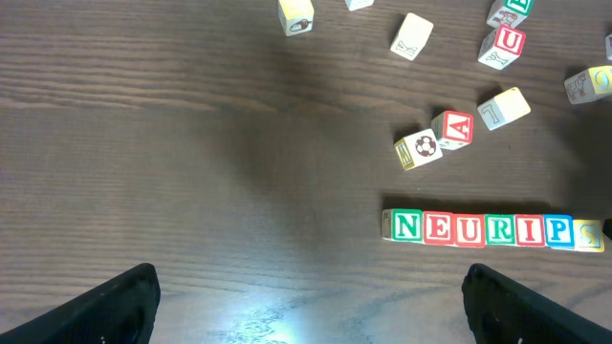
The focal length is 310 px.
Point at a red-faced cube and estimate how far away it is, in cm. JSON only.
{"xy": [451, 123], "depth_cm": 30.5}
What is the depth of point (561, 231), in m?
0.295
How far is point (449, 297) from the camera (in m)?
0.307
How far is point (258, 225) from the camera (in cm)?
30.5
